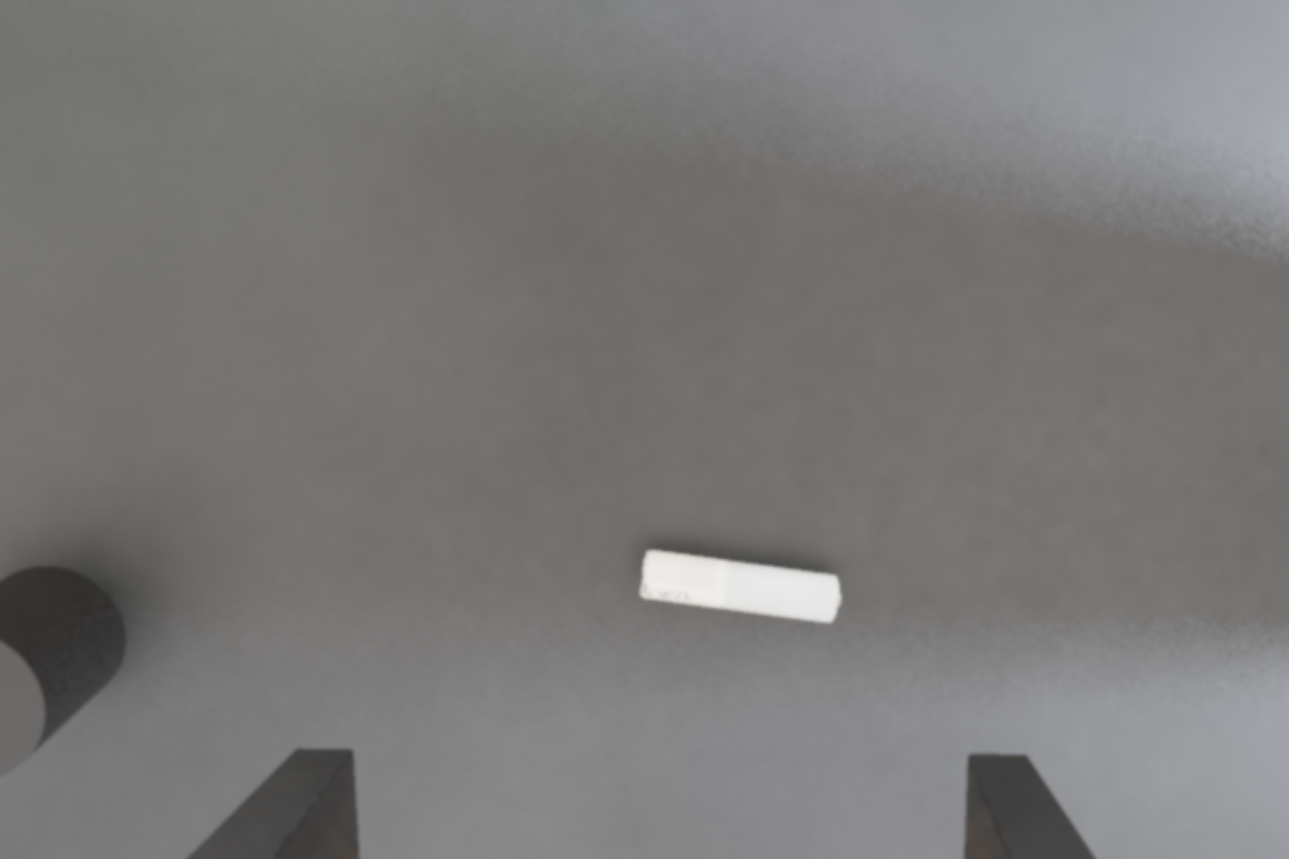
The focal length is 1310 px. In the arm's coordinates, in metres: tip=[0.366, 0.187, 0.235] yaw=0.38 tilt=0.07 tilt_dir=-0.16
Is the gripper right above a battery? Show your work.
Battery: at (740, 586)
Going straight down, the gripper lands at: (665, 503)
Gap right in the picture ~ 0.017 m
Gap up in the picture ~ -0.017 m
Picture right, in the arm's axes = (cos(yaw), sin(yaw)) = (cos(0.38), sin(0.38)) = (0.929, 0.371)
Picture up, in the arm's axes = (-sin(yaw), cos(yaw)) = (-0.371, 0.929)
Move = gap right * picture right + gap up * picture up = 0.017 * (0.929, 0.371) + (-0.017) * (-0.371, 0.929) = (0.022, -0.009) m
Target = tip + move = (0.366, 0.187) + (0.022, -0.009) = (0.388, 0.178) m
Distance to move = sqrt(0.022**2 + (-0.009)**2) = 0.024 m
Lined up (within 0.02 m)? 0.024 >= 0.02, so no
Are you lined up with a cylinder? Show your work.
Cylinder: at (10, 671)
Going straight down, the gripper lands at: (665, 503)
Gap right in the picture ~ -0.130 m
Gap up in the picture ~ -0.023 m
Picture right, in the arm's axes = (cos(yaw), sin(yaw)) = (cos(0.38), sin(0.38)) = (0.929, 0.371)
Picture up, in the arm's axes = (-sin(yaw), cos(yaw)) = (-0.371, 0.929)
Move = gap right * picture right + gap up * picture up = -0.130 * (0.929, 0.371) + (-0.023) * (-0.371, 0.929) = (-0.112, -0.070) m
Target = tip + move = (0.366, 0.187) + (-0.112, -0.070) = (0.254, 0.117) m
Distance to move = sqrt((-0.112)**2 + (-0.070)**2) = 0.132 m
Lined up (within 0.02 m)? 0.132 >= 0.02, so no
